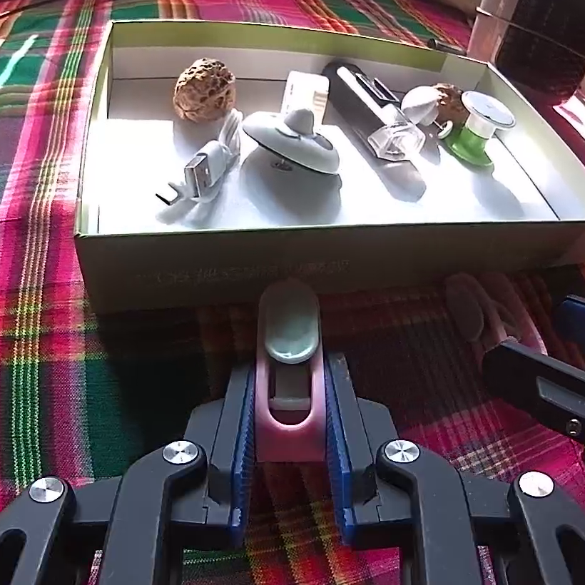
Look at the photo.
(1) Give me the depth of the box at pixel 277,210. Measure in m.
Solution: 0.174
(2) What's your best estimate of how long the grey round gadget at pixel 289,135 is? Measure in m.
Solution: 0.039
